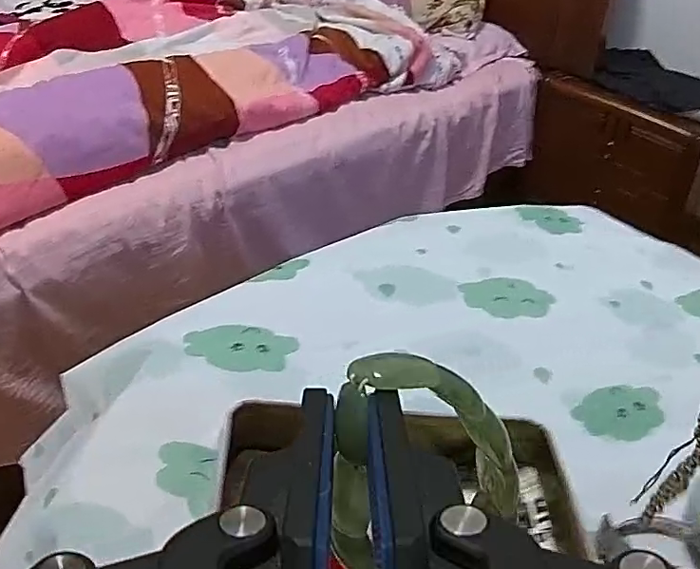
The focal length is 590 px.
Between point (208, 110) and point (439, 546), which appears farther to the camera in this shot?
point (208, 110)

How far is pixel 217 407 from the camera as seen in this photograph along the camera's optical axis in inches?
11.55

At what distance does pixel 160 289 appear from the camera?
81.7cm

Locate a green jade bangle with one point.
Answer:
(466, 408)

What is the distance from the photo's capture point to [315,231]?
1043mm

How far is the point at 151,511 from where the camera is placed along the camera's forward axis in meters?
0.238

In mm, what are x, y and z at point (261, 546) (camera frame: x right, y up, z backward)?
(-12, -37, -75)

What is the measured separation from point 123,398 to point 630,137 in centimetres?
152.1

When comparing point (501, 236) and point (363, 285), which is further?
point (501, 236)

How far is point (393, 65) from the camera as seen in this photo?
1.256 metres

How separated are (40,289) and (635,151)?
4.765 ft

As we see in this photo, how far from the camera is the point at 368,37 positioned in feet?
4.210

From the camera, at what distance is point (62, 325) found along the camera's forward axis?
0.706 metres

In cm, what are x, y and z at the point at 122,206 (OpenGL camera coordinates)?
(-31.5, 10.6, -76.4)

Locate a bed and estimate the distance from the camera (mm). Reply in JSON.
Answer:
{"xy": [148, 171], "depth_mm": 828}

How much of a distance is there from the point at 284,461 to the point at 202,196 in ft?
2.629

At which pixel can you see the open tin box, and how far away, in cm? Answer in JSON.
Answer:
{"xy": [538, 446], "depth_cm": 25.8}

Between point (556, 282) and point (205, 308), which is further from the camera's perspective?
point (556, 282)

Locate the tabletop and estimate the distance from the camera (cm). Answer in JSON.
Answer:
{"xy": [528, 285], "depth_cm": 41.3}

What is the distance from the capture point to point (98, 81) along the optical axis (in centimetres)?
79.6

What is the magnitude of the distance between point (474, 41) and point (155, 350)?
1.505m
